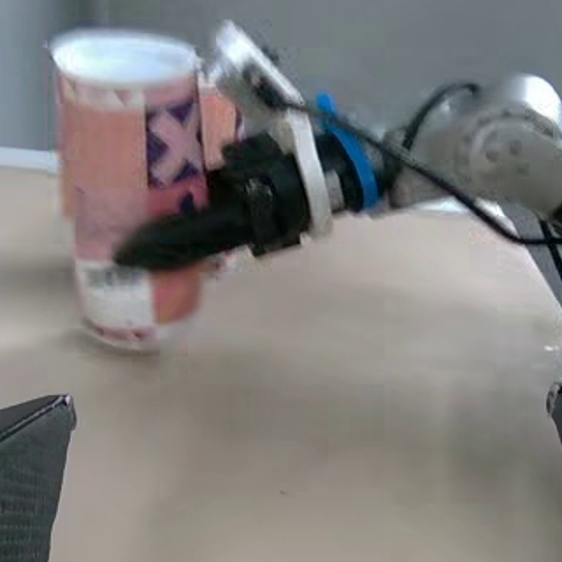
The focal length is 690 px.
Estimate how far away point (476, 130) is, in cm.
35.7
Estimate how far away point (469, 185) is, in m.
0.375
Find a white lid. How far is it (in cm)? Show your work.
Location: (99, 57)
Edge pixels: (55, 58), (197, 58)
Apparent span = 197 - 55 = 142 px
Actual span ~ 6.9 cm
Depth = focal length * actual span / apparent span = 690 * 6.9 / 142 = 33.5 cm
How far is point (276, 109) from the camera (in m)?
0.364
